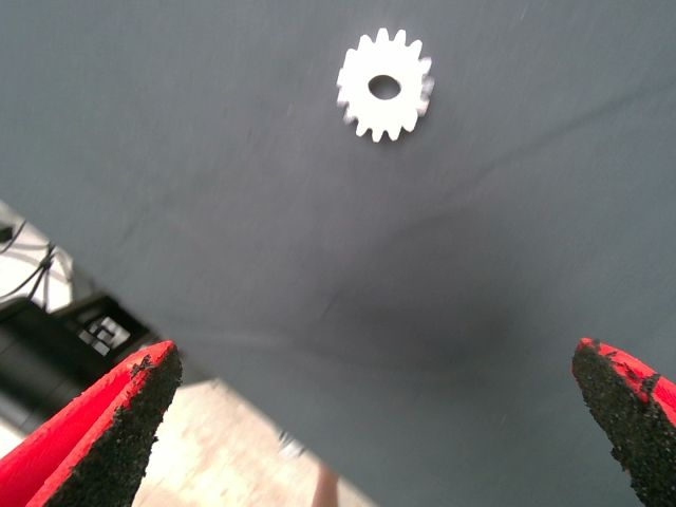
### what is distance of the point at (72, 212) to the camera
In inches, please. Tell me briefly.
The camera is separated from the point at (72, 212) by 9.4 inches.

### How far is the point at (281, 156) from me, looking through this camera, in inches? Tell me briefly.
The point at (281, 156) appears at a camera distance of 8.0 inches.

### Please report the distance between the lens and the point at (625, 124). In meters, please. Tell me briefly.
The camera sees the point at (625, 124) at a depth of 0.186 meters.

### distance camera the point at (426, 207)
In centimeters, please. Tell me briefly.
The point at (426, 207) is at a depth of 21.1 centimeters.

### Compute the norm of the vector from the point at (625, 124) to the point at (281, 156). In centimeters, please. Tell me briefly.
Straight-line distance, the point at (625, 124) to the point at (281, 156): 16.4 centimeters.

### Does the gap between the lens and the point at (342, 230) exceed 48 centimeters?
no

